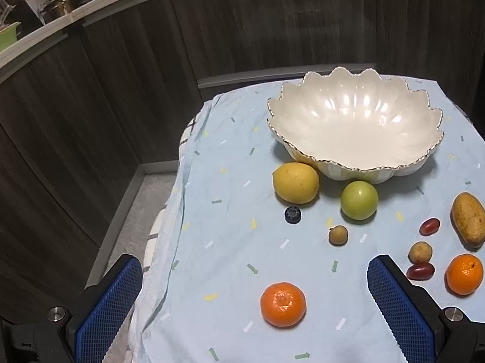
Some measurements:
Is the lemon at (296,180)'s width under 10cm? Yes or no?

yes

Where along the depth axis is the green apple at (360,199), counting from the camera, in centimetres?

30.6cm

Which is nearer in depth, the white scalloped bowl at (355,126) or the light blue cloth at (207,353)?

the light blue cloth

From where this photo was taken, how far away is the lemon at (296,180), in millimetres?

336mm

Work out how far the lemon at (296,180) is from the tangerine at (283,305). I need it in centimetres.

15.4cm

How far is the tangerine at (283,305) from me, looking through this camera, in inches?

9.4in

